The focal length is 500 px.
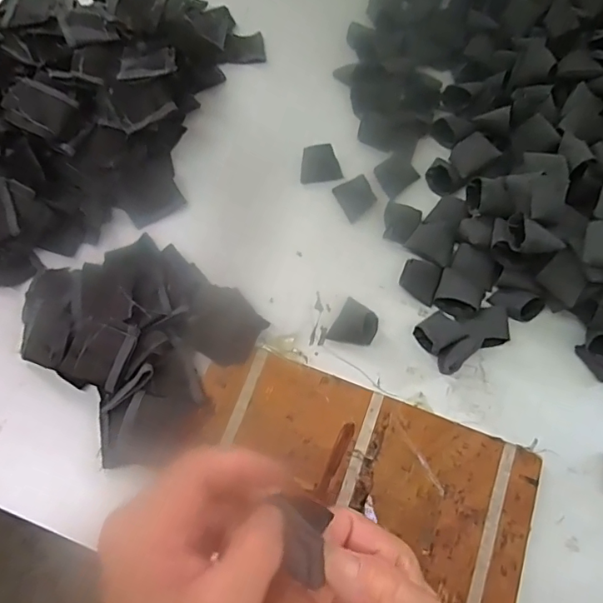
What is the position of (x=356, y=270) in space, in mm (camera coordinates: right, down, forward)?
(52, -29, 464)

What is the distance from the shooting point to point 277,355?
41.8 cm

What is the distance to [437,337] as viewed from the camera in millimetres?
412

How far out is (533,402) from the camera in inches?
16.48

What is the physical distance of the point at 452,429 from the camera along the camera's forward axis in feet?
1.306

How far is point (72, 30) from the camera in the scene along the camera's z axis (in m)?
0.478

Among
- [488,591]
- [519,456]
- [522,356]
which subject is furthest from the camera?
[522,356]

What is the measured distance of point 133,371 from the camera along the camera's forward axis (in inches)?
15.51

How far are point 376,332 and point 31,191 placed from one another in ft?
1.095

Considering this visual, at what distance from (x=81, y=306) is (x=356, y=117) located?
0.342m

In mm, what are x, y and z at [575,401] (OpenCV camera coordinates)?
(233, 85, 422)

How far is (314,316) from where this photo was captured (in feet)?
1.464

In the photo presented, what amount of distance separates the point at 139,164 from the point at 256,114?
0.140 metres

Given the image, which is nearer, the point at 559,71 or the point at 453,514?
the point at 453,514

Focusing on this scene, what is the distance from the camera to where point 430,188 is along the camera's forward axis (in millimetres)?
494

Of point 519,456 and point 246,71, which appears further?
point 246,71

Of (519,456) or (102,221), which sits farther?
(102,221)

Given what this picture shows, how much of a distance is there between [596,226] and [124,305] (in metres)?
0.390

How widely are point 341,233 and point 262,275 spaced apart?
0.087m

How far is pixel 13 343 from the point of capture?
42.5 centimetres

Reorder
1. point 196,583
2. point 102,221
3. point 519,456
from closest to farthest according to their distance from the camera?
point 196,583 → point 519,456 → point 102,221

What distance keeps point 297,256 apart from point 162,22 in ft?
0.860

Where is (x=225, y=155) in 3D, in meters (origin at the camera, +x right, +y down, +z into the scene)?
(-0.079, -0.152, 0.518)
